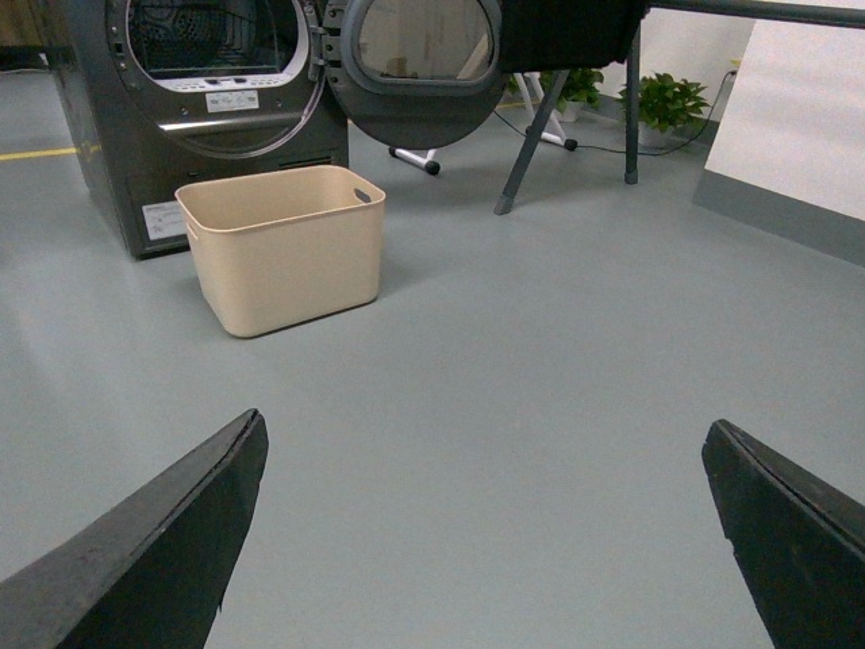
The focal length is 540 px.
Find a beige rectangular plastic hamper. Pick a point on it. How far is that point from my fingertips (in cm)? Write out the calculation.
Where the fingertips would meet: pixel (479, 446), depth ≈ 10.2 cm
Beige rectangular plastic hamper: pixel (285, 249), depth ≈ 100.9 cm
Ahead = object depth − fingertip depth = 100.9 − 10.2 = 90.7 cm
Right of the fingertips ≈ -28.2 cm
Down from the fingertips ≈ -17.7 cm
Total distance = √(ahead² + right² + down²) = √(90.7² + (-28.2)² + (-17.7)²) = 96.6 cm
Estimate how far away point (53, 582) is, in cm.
6.0
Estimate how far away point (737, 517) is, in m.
0.091
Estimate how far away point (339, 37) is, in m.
1.245
